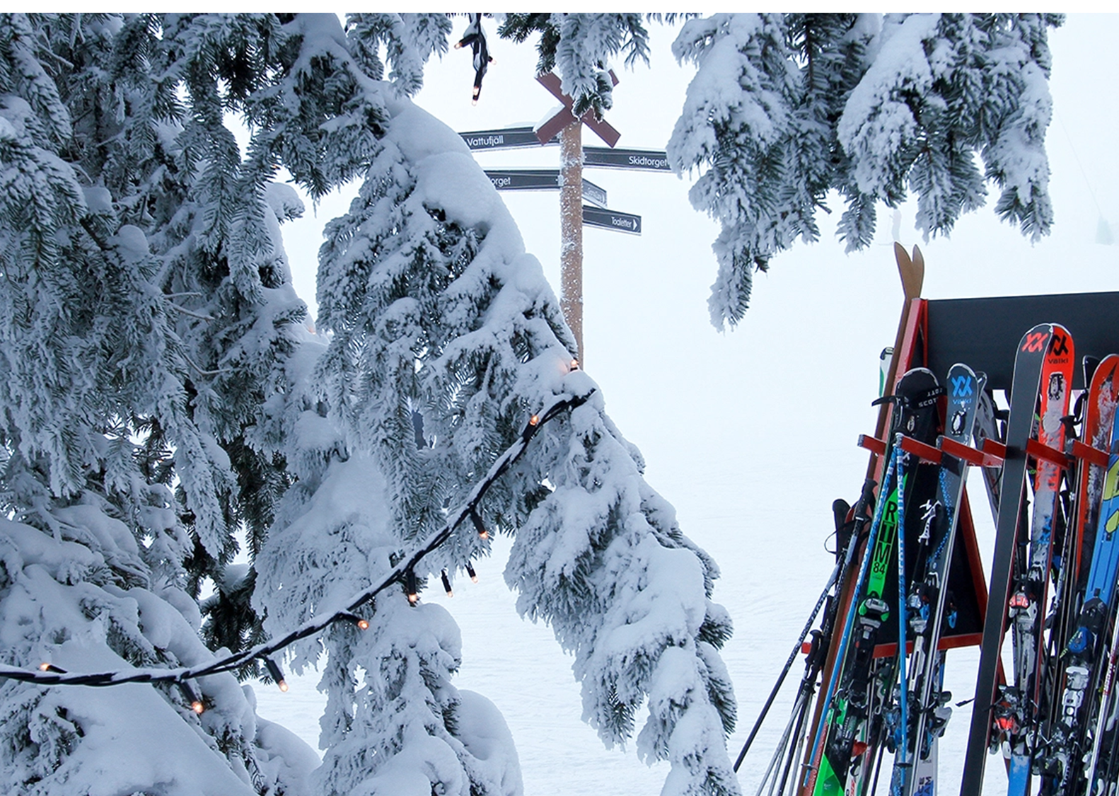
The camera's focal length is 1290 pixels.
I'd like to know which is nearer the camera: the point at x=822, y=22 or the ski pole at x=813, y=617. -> point at x=822, y=22
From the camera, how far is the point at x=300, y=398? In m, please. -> 4.22
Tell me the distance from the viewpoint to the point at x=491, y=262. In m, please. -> 3.73
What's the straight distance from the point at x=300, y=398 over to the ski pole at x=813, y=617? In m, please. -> 2.08
